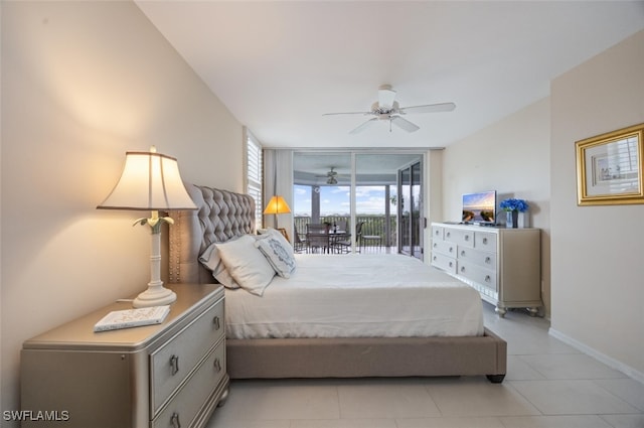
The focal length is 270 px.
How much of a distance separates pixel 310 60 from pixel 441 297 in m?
2.06

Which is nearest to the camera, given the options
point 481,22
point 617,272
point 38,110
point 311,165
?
point 38,110

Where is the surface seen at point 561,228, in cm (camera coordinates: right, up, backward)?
(223, -13, -249)

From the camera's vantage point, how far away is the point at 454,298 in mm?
1904

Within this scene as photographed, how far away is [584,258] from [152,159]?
326 cm

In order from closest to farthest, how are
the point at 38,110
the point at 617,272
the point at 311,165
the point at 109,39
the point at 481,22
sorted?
1. the point at 38,110
2. the point at 109,39
3. the point at 481,22
4. the point at 617,272
5. the point at 311,165

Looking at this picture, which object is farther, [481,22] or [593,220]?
[593,220]

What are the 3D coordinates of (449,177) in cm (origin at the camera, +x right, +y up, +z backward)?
(242, 69, -509)

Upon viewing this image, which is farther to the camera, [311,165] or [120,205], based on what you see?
[311,165]

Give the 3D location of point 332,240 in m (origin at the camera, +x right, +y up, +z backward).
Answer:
(0.27, -0.66, -6.81)

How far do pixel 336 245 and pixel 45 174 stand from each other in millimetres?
5978

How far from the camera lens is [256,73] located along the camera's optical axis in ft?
7.67

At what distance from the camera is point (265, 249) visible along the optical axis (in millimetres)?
2295

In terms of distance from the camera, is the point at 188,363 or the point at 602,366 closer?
the point at 188,363

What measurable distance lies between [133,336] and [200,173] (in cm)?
174

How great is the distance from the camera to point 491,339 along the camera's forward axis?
184 centimetres

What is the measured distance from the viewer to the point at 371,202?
673cm

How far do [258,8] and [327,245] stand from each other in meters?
4.91

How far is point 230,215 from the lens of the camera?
2791 millimetres

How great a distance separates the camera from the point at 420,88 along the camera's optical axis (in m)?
2.63

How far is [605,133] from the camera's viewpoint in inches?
83.3

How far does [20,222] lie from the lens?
1.00 m

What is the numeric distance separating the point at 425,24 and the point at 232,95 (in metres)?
1.90
